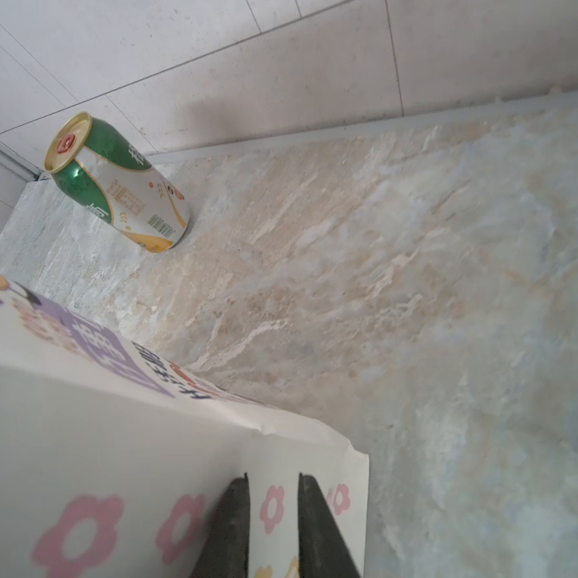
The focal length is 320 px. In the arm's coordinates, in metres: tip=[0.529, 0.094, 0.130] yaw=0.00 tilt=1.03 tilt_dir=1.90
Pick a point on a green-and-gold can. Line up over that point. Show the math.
Green-and-gold can: at (94, 163)
Spot straight below the gripper: (282, 497)
Offset right in the picture: about -0.149 m
Offset up in the picture: about 0.212 m
Picture right, in the arm's axes = (cos(yaw), sin(yaw)) = (cos(0.00), sin(0.00)) = (1.000, 0.000)
Picture up, in the arm's axes = (-sin(yaw), cos(yaw)) = (0.000, 1.000)
Move = offset right * picture right + offset up * picture up = -0.149 * (1.000, 0.000) + 0.212 * (0.000, 1.000) = (-0.149, 0.212) m
New position = tip + move = (0.529, 0.094) + (-0.149, 0.212) = (0.380, 0.306) m
Length of the move = sqrt((-0.149)^2 + 0.212^2) = 0.259 m
Lined up to begin with (within 0.02 m)? 0.259 >= 0.02, so no
